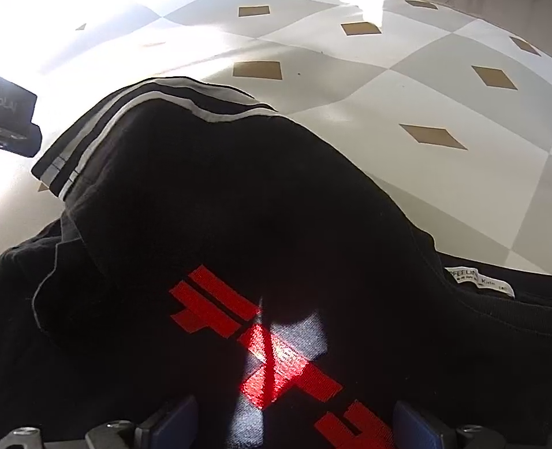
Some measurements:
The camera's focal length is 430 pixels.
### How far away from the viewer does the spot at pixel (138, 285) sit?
162 mm

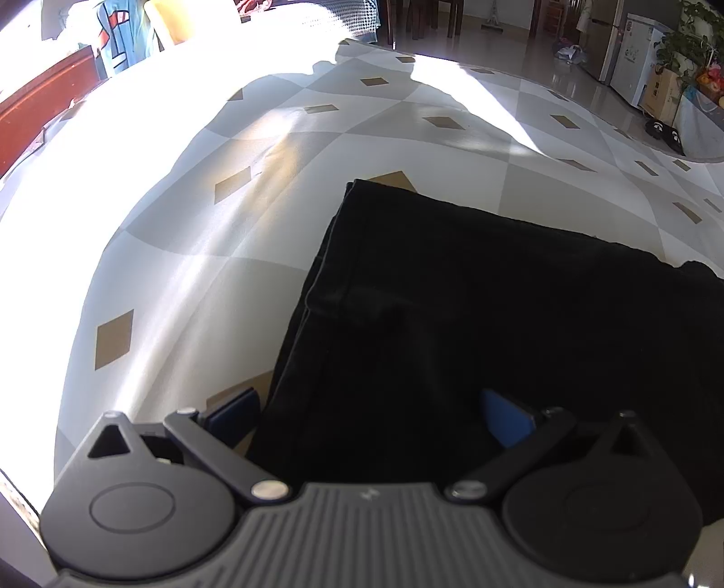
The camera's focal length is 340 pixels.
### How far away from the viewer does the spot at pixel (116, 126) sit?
306 mm

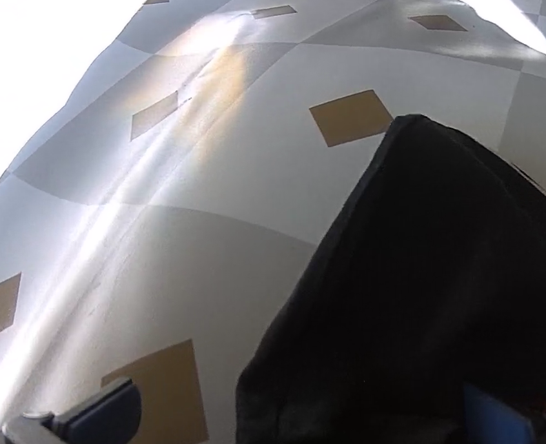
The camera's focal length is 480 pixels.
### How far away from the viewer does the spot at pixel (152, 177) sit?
290 mm

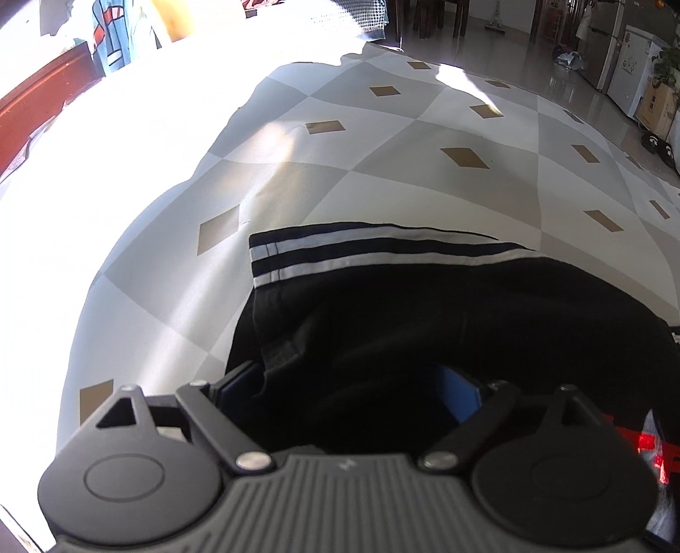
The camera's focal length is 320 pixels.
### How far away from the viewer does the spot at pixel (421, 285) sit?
164 mm

